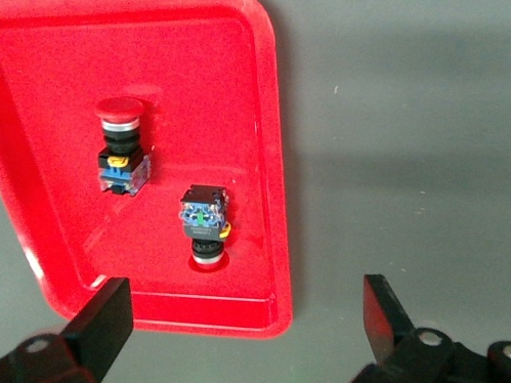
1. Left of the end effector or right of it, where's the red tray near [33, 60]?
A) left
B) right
A) left
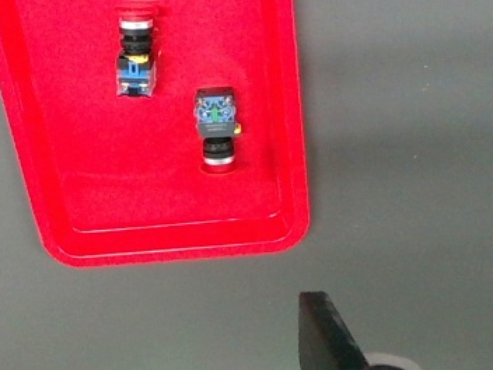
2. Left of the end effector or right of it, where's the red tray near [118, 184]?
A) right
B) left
B) left
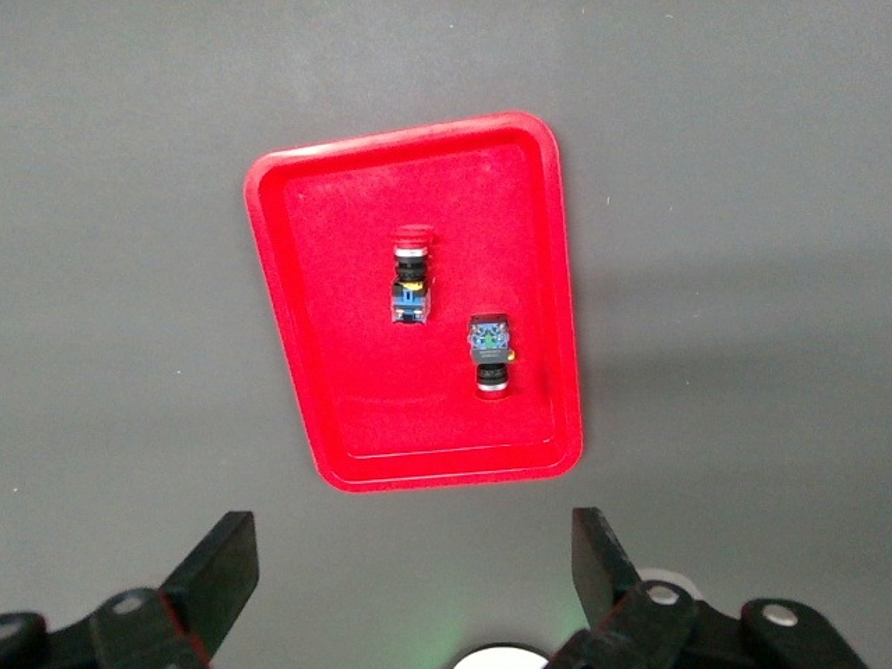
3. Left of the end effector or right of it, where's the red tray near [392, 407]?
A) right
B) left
B) left
